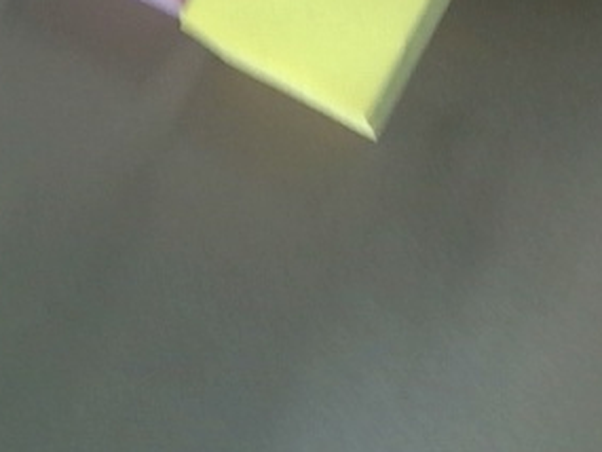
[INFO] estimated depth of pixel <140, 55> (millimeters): 293
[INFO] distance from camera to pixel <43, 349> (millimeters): 299
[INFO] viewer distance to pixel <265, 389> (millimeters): 289
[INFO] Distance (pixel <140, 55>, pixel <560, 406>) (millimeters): 188
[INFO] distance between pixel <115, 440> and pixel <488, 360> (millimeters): 129
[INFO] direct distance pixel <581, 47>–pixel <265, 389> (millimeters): 160
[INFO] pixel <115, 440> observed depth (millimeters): 296
